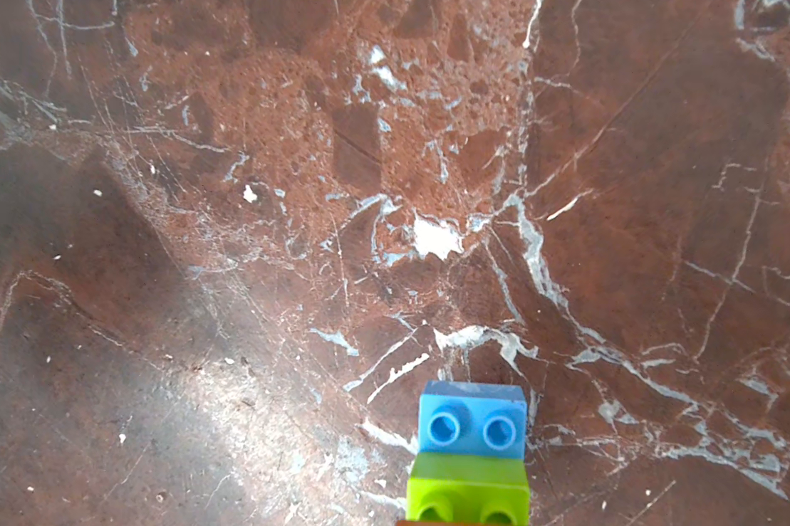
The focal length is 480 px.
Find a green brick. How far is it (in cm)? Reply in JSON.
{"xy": [461, 489], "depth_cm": 12.4}
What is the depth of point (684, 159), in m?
0.188
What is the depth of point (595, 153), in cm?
19.0
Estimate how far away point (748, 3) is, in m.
0.183
